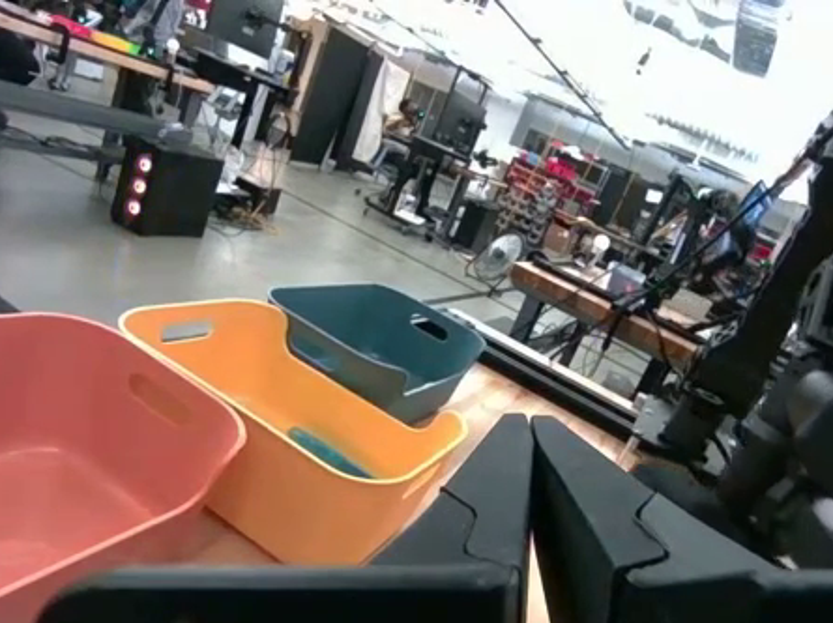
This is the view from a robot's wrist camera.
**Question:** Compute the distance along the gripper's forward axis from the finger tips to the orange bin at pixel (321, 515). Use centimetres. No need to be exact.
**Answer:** Still 17cm.

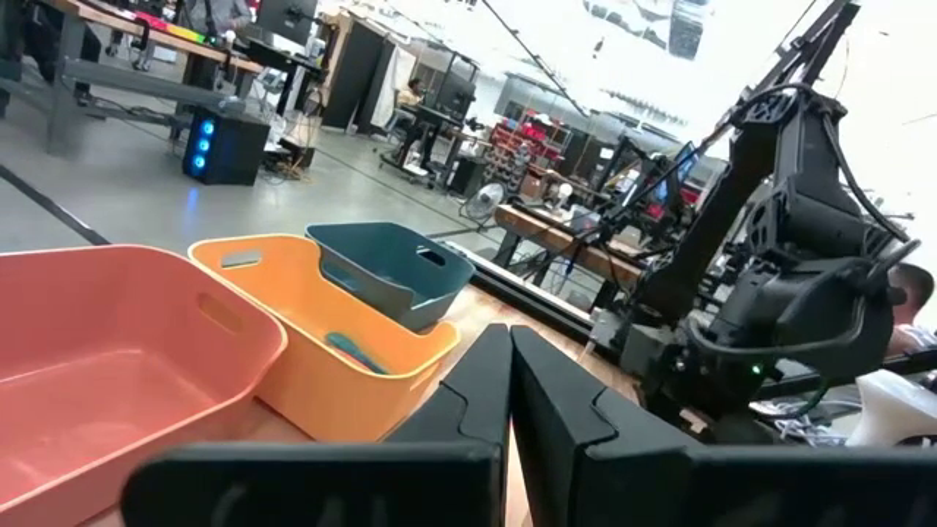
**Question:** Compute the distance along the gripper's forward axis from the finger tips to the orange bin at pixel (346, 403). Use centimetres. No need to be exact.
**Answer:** Still 17cm.

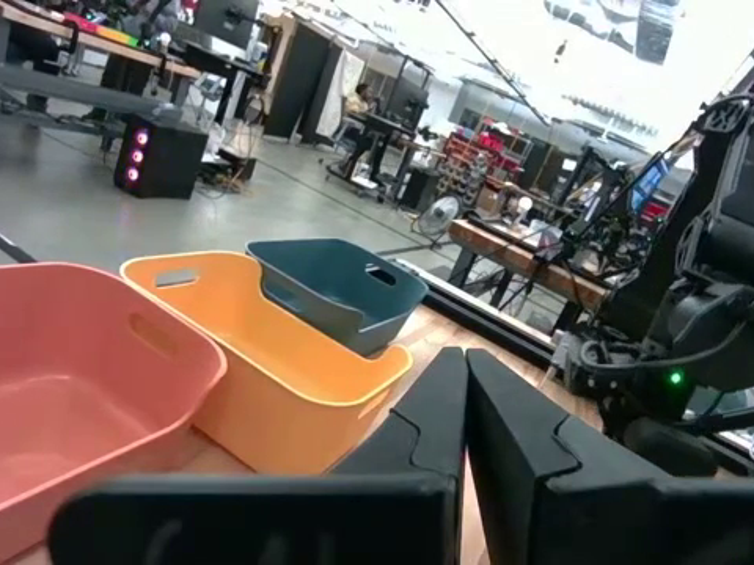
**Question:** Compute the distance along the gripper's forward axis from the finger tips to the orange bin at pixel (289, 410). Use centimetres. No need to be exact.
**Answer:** Still 16cm.

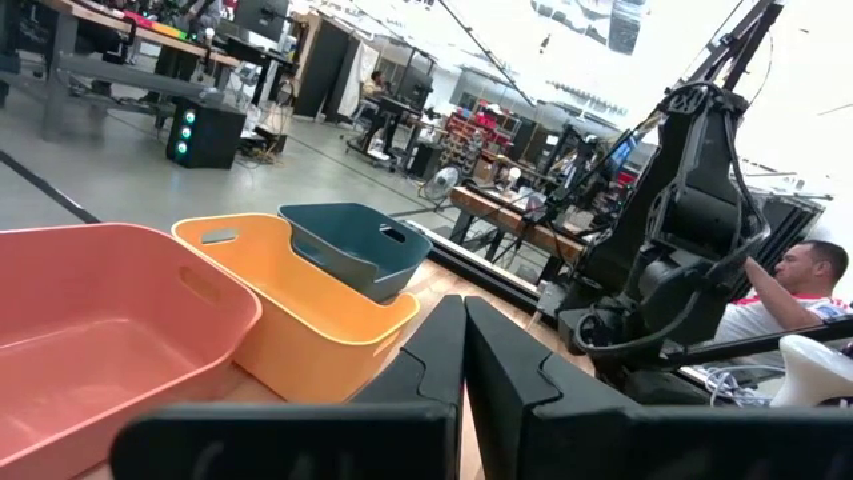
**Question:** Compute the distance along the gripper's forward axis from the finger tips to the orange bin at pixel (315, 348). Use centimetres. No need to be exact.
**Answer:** Still 16cm.

